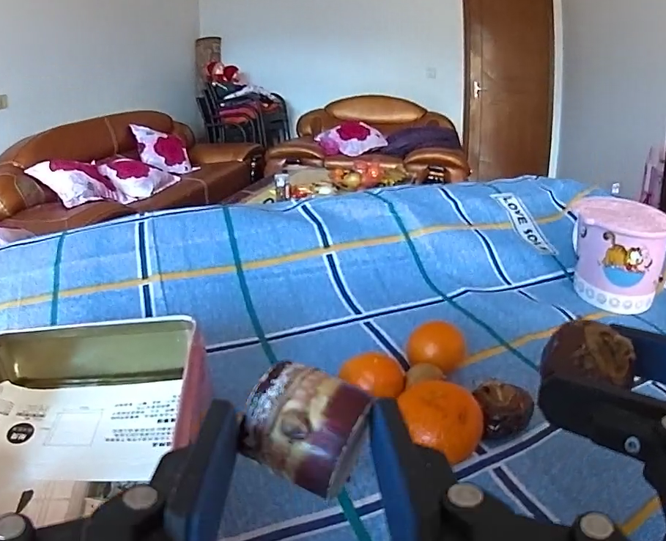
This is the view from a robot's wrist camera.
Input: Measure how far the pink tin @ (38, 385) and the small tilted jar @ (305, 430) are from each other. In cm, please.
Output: Around 24.0 cm.
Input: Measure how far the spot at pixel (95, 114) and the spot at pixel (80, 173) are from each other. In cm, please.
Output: Around 113.0 cm.
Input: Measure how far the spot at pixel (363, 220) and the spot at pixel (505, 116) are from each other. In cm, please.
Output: Around 404.5 cm.
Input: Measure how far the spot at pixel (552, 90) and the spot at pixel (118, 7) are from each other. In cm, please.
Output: Around 384.7 cm.
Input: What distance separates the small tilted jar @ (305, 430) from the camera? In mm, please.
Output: Around 108 mm.
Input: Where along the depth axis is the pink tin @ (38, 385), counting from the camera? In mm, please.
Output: Around 248 mm.
